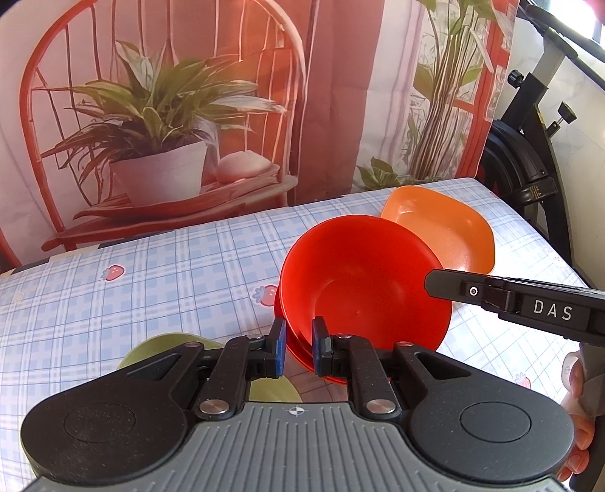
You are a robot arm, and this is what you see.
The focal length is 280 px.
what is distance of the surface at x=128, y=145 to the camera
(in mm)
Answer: It's about 314 mm away.
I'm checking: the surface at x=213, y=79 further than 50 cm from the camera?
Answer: No.
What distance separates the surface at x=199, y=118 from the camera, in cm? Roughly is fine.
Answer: Roughly 33 cm from the viewpoint.
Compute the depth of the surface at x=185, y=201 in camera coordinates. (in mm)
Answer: Looks like 409 mm.
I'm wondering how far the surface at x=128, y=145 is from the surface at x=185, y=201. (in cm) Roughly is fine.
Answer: 13 cm or so.
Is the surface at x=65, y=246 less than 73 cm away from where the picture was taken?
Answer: Yes.
